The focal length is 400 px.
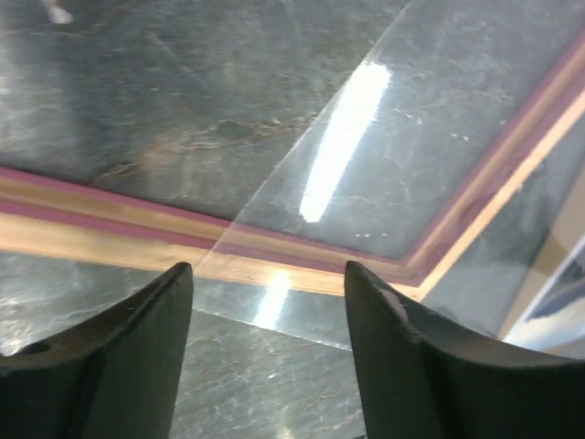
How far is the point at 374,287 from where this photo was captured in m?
0.112

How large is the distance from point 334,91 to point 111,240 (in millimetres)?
110

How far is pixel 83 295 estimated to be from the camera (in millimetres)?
178

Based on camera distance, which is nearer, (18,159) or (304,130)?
(18,159)

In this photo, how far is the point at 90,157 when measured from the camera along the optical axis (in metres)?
0.144

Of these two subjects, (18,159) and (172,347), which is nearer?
(172,347)

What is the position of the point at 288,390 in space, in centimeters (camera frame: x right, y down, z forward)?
(-0.4, 13.6, 31.5)

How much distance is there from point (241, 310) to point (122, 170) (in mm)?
115

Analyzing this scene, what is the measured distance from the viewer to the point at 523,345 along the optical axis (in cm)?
48.5

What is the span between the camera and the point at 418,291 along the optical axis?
265 mm

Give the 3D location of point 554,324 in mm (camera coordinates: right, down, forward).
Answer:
(314, 126, 487)

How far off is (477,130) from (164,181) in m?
0.174

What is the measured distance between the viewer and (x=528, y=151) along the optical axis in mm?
229

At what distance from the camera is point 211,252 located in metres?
0.176

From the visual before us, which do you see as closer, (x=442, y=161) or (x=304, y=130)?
(x=304, y=130)

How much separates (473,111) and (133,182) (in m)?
0.179

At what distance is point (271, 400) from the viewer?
313mm
